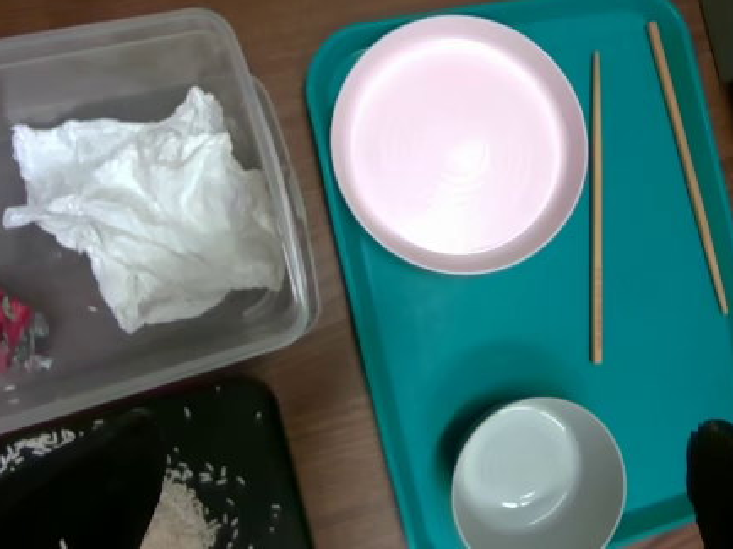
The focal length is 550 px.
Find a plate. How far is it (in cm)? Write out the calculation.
Location: (458, 134)
Endpoints: (459, 16), (459, 272)
Size in the image = 272 - 16 = 256 px
Real size: about 18.6 cm
Distance from the camera = focal length * real size / size in the image = 550 * 18.6 / 256 = 40.0 cm
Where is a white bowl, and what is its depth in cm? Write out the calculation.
Location: (537, 497)
Endpoints: (455, 473), (624, 473)
Size in the image = 624 - 455 = 169 px
Real size: about 11.5 cm
Distance from the camera = focal length * real size / size in the image = 550 * 11.5 / 169 = 37.4 cm
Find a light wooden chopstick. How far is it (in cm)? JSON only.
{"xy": [654, 27], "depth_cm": 44.1}
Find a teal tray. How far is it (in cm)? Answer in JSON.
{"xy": [473, 340], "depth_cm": 40.5}
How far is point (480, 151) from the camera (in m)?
0.41
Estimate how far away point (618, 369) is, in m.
0.42
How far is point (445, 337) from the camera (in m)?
0.40
